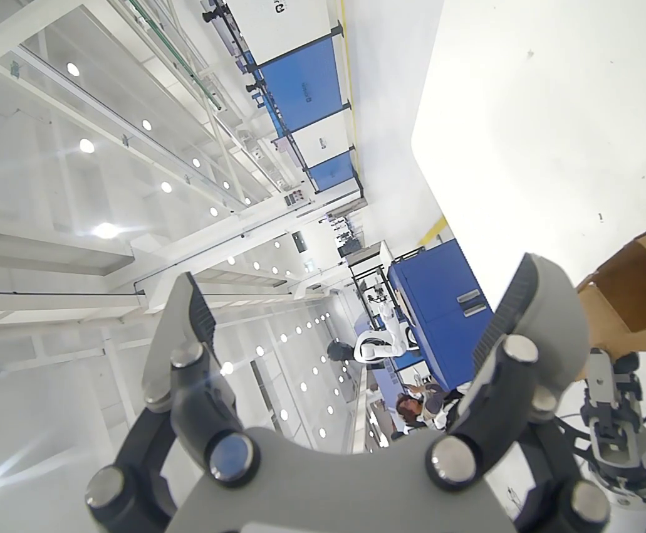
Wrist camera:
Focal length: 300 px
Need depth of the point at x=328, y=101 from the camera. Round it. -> 4.0 m
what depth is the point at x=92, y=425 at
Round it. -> 3.5 m
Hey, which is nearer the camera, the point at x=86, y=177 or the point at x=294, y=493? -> the point at x=294, y=493
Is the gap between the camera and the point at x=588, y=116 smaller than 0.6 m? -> yes
